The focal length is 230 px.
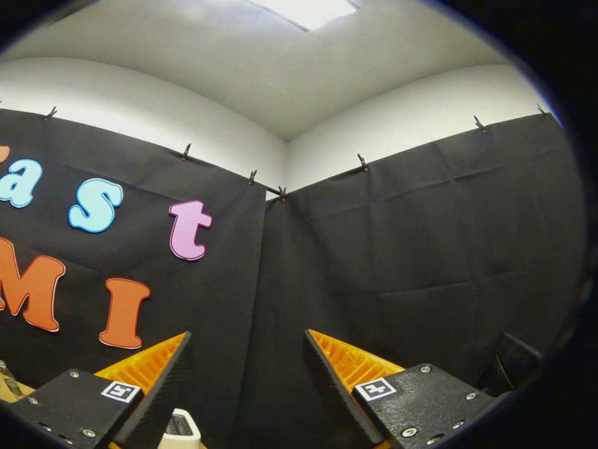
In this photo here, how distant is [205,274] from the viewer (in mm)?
769

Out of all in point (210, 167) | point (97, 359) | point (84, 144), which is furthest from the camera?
point (210, 167)

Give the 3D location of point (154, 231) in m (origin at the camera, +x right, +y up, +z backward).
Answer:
(-0.498, -0.024, -0.673)

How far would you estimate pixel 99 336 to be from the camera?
0.413 metres

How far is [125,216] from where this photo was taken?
604 mm

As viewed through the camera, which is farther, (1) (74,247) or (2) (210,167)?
(2) (210,167)

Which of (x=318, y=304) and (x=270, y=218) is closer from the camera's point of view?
(x=318, y=304)

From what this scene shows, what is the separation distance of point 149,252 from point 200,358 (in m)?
0.488

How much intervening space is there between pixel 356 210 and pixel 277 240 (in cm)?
39.7

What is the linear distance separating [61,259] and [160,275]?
36.4 cm

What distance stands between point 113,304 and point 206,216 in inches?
21.02

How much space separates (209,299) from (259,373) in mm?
422

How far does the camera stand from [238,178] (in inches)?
43.46

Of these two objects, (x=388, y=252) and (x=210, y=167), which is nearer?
(x=388, y=252)

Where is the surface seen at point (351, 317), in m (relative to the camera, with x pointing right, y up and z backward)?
(0.188, -0.335, -0.668)

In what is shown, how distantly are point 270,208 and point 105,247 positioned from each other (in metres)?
0.824

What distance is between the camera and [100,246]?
0.505 m

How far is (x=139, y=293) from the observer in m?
0.563

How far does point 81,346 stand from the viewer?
349 mm

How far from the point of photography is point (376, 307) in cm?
63.3

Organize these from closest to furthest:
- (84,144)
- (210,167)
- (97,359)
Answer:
1. (97,359)
2. (84,144)
3. (210,167)

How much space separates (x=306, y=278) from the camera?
2.838ft

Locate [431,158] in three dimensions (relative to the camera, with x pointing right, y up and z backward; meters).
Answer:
(0.519, 0.279, -0.719)
